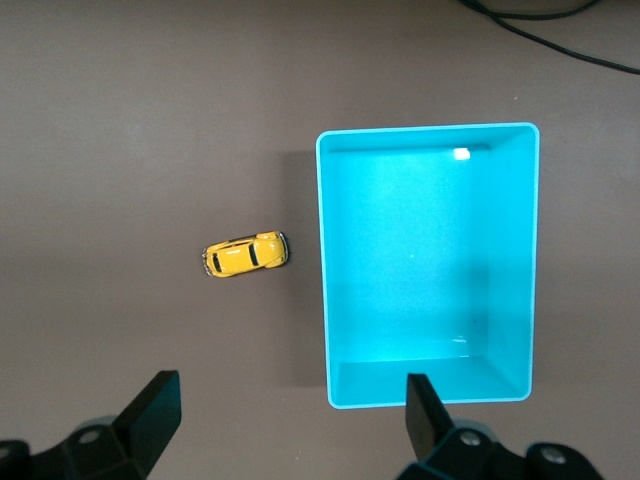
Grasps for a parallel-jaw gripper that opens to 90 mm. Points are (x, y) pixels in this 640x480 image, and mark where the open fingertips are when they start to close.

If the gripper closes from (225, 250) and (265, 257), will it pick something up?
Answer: No

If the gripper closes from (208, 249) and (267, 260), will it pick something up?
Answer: No

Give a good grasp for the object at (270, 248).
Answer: [[239, 231], [250, 275]]

